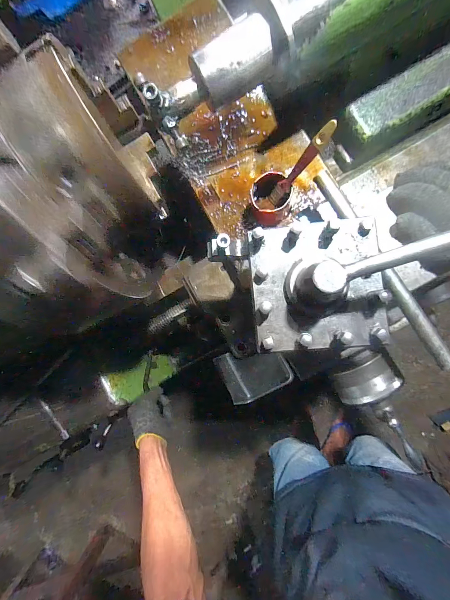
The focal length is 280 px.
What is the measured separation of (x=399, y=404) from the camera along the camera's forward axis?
1.268 meters

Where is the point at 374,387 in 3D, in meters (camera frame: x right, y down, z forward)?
(0.240, 0.141, 0.453)

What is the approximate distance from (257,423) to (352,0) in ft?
4.538

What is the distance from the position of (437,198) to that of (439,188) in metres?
0.012

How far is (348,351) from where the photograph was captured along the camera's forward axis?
1.486 feet

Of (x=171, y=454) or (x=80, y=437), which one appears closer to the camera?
(x=80, y=437)

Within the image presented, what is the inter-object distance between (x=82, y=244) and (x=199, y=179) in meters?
0.291

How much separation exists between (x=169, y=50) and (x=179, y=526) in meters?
0.806

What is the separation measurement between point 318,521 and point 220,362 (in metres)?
0.306

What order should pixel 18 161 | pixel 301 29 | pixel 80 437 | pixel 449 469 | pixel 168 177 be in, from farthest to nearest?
pixel 449 469, pixel 80 437, pixel 168 177, pixel 301 29, pixel 18 161

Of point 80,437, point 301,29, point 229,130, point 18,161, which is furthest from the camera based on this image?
point 80,437

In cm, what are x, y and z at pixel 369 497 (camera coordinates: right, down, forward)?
(24.6, 33.7, 48.2)

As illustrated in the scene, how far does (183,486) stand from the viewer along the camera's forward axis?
131.6 centimetres

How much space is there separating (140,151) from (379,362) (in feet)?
1.550

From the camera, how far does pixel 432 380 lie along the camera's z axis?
4.020 ft

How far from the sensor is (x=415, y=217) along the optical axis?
0.357 metres

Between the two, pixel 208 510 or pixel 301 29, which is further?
pixel 208 510

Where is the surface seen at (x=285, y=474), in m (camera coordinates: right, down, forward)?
(0.149, 0.429, 0.698)

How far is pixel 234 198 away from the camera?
1.604ft

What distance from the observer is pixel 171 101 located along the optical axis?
1.179 feet

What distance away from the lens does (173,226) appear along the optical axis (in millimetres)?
696

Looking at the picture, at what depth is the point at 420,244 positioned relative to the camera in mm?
223
